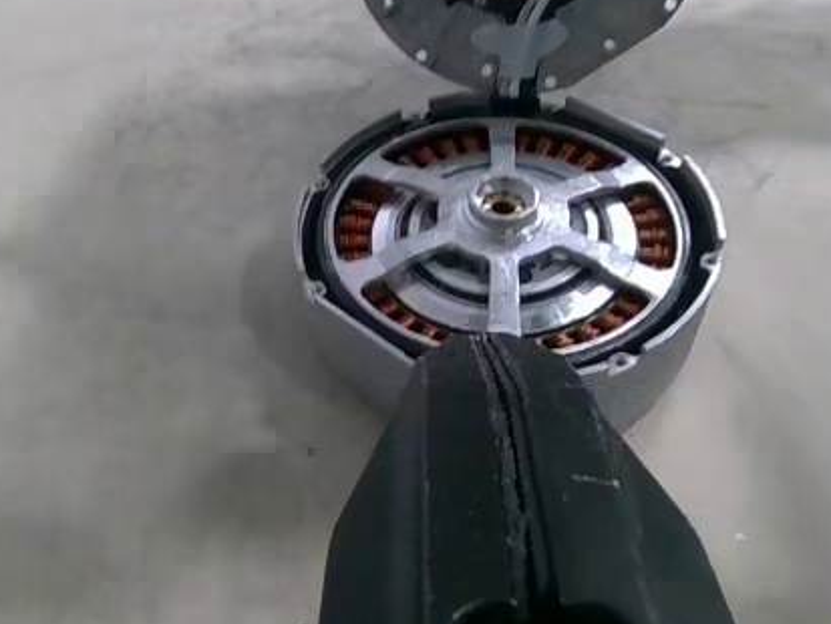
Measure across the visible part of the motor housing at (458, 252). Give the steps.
Physical size ≈ 8.9 cm
Opposite edges: (295, 239), (718, 274)
Apparent size = √((718 − 295)² + (274 − 239)²) = 424 px
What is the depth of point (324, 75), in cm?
26.7
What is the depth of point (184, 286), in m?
0.204
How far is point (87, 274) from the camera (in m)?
0.209
